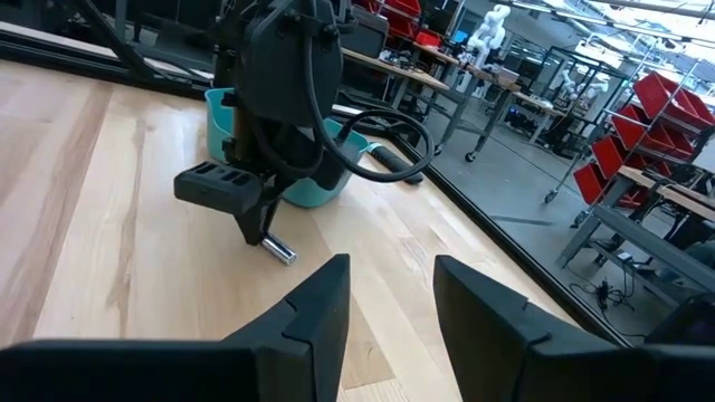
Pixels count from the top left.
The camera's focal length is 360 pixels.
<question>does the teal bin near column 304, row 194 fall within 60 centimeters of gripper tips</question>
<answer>Yes.</answer>
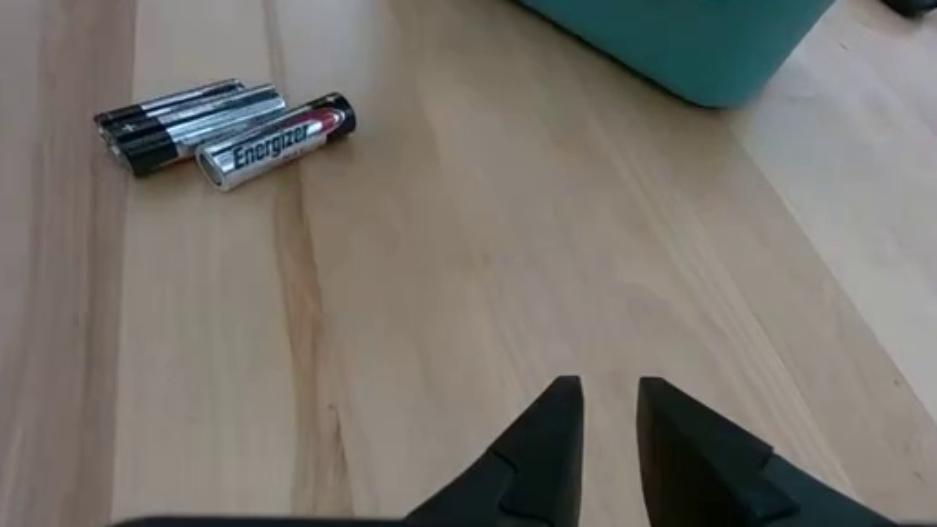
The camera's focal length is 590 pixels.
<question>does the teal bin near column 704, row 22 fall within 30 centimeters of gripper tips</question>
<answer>Yes.</answer>
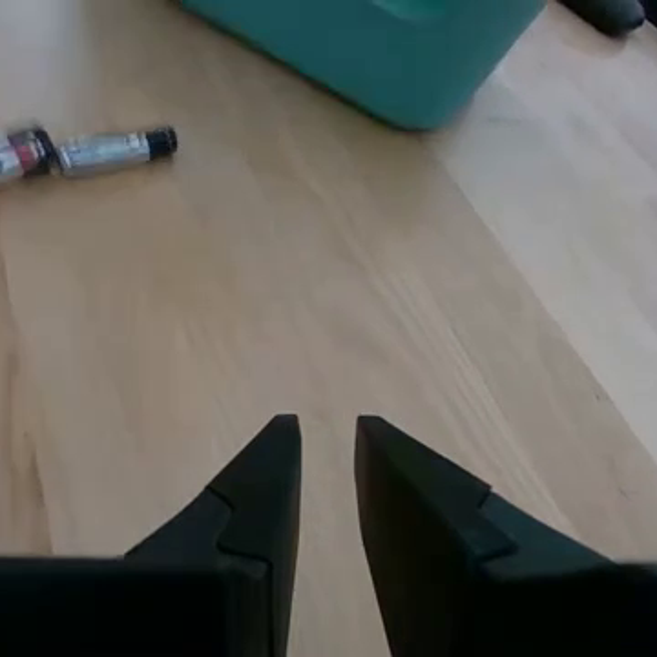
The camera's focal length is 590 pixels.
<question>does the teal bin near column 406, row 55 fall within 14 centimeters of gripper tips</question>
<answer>No.</answer>
